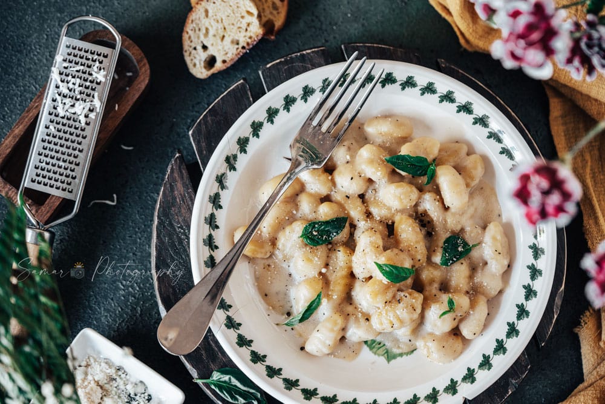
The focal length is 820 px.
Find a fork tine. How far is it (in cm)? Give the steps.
Position in the image: (330, 89)
Edge pixels: (306, 123), (357, 52)
Span in the image = sqrt((357 - 306)^2 + (123 - 52)^2) = 87 px
Real span: about 5.1 cm
Depth = focal length * real span / span in the image = 820 * 5.1 / 87 = 48.1 cm
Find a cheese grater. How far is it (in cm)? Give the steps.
Position in the image: (69, 121)
Edge pixels: (37, 243), (97, 17)
Span in the image = sqrt((97 - 37)^2 + (243 - 17)^2) = 234 px
Real span: about 14.3 cm
Depth = focal length * real span / span in the image = 820 * 14.3 / 234 = 50.1 cm
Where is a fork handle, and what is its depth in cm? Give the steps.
Position in the image: (213, 283)
Edge pixels: (166, 350), (300, 161)
Span in the image = sqrt((300 - 166)^2 + (350 - 161)^2) = 232 px
Real span: about 13.4 cm
Depth = focal length * real span / span in the image = 820 * 13.4 / 232 = 47.4 cm
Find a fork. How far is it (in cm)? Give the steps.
Position in the image: (302, 158)
Edge pixels: (167, 350), (372, 64)
Span in the image = sqrt((372 - 167)^2 + (350 - 64)^2) = 352 px
Real span: about 20.6 cm
Depth = focal length * real span / span in the image = 820 * 20.6 / 352 = 48.0 cm
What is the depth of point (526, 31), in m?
0.34
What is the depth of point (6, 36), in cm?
54.8
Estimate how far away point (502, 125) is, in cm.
49.8
